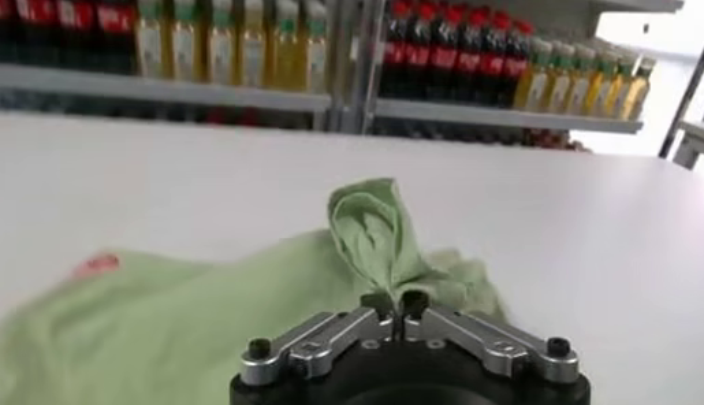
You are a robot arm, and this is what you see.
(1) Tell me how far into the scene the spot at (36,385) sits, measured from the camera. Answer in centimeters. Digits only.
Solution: 23.7
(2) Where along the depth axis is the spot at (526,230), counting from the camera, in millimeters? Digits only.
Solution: 462
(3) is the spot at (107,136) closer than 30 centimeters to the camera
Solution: nope
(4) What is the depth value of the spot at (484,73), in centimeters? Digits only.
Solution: 117.5
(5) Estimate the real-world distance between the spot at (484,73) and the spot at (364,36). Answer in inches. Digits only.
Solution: 15.1
